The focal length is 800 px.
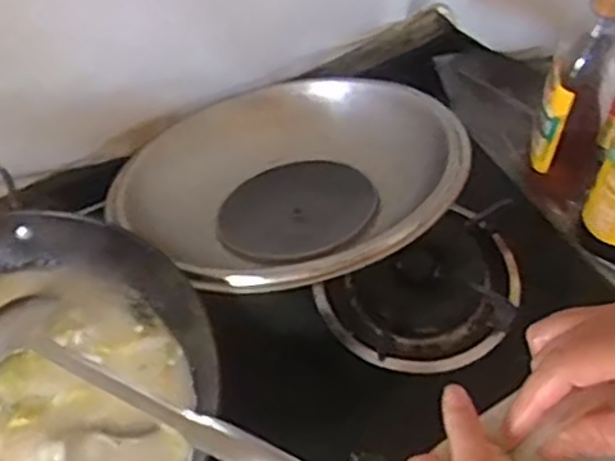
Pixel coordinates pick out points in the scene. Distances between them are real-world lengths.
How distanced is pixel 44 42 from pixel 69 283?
219 millimetres

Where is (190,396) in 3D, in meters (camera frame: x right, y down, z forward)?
(-0.093, 0.133, 0.650)

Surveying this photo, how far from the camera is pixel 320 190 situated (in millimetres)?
821

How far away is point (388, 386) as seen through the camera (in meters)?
0.88

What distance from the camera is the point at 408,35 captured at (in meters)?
0.97

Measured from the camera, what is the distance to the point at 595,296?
0.82 meters

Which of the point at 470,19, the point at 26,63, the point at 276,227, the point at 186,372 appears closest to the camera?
the point at 186,372

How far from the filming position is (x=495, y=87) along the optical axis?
3.135ft

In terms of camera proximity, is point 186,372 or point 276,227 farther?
point 276,227

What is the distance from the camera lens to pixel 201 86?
2.870ft

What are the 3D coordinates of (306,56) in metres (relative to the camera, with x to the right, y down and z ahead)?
(0.000, -0.196, 0.903)

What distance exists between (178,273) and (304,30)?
1.150 ft

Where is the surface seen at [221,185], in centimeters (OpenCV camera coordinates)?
(-8.8, -4.7, 82.8)

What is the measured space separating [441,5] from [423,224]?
0.37 meters

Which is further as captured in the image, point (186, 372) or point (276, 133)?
point (276, 133)

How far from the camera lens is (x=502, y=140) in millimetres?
946

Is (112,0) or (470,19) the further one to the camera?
(470,19)

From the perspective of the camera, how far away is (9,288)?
2.269ft

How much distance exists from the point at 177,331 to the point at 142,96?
294mm

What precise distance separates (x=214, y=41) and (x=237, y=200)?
0.17 meters

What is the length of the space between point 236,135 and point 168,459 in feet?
1.17

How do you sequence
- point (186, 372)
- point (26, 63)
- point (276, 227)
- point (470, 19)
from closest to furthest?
point (186, 372), point (26, 63), point (276, 227), point (470, 19)

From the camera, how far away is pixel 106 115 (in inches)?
33.18
